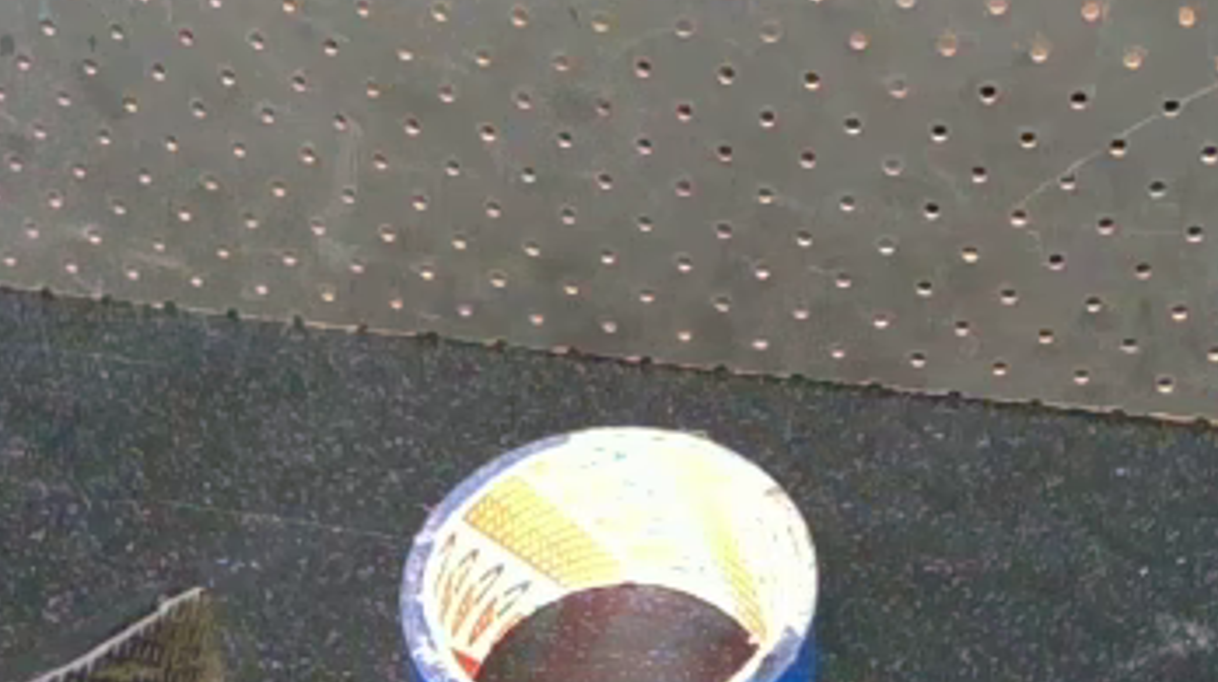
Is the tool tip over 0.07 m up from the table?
Yes
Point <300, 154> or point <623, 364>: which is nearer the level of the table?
Point <623, 364>
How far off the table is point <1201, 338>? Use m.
0.031 m
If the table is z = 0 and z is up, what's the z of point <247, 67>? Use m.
0.094 m
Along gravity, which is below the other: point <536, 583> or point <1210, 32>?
Point <536, 583>
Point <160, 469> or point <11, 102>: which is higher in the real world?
Point <11, 102>
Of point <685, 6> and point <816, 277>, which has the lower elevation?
Point <816, 277>
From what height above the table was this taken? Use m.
0.227 m
